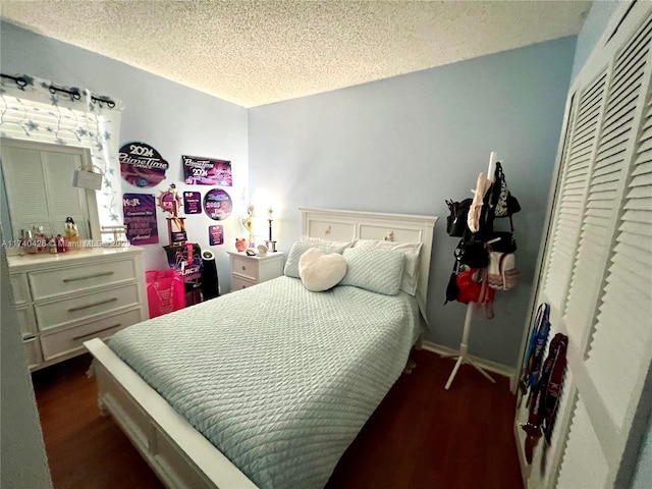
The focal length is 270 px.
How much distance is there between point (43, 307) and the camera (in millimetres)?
1722

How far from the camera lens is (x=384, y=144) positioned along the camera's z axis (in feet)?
7.69

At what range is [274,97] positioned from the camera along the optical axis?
282cm

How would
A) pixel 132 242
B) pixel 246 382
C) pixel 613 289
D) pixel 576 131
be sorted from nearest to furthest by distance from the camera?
pixel 613 289, pixel 246 382, pixel 576 131, pixel 132 242

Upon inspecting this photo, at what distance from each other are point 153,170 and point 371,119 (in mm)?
2087

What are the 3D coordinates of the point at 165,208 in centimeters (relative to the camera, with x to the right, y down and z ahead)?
(-159, -36, 263)

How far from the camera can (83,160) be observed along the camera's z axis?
6.84 ft

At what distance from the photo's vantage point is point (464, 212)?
182 cm

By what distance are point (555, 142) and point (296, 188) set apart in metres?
2.19

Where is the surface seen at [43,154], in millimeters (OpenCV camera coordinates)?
(-2050, -654, 1928)

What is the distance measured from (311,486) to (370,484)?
0.53 meters

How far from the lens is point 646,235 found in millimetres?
637

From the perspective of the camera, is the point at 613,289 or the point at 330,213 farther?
the point at 330,213

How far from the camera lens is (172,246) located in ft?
8.73

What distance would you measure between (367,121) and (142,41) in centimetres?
180

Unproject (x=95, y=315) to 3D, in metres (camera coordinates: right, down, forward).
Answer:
(-1.70, 0.52, 1.96)

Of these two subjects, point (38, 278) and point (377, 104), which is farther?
point (377, 104)

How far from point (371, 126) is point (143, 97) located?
2062mm

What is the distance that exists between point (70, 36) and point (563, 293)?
3.33 m

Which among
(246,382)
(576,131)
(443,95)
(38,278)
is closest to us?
(246,382)

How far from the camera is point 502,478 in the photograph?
1.30 meters

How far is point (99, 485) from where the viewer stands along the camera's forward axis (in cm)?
122

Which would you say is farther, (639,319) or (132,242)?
(132,242)
